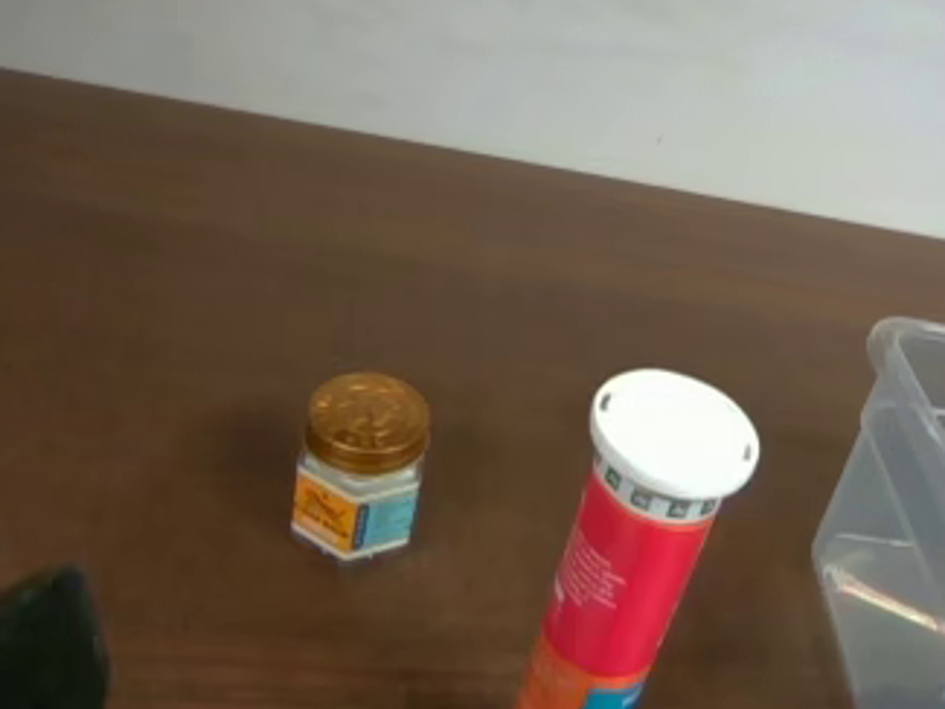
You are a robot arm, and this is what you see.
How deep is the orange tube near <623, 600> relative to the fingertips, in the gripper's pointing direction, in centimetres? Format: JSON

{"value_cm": 6.7}

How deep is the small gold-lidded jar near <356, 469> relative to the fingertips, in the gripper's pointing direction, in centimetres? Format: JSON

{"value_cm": 16.6}

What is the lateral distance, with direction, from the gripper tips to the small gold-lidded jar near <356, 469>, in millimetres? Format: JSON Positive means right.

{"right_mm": -65}

